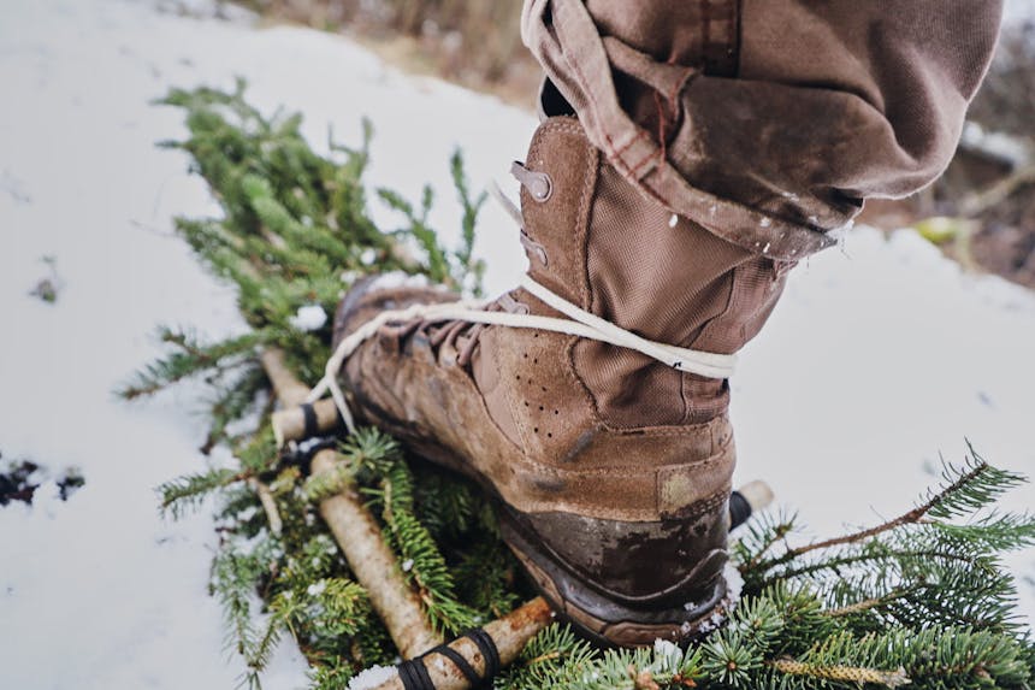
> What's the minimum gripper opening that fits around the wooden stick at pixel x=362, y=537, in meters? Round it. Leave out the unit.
0.02
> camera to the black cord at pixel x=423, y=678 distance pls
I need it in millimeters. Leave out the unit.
286
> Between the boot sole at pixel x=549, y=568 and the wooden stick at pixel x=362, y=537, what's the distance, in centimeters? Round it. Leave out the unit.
10
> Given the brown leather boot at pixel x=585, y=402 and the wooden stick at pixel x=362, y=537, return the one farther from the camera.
wooden stick
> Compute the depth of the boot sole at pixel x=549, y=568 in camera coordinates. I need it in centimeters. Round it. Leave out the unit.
33
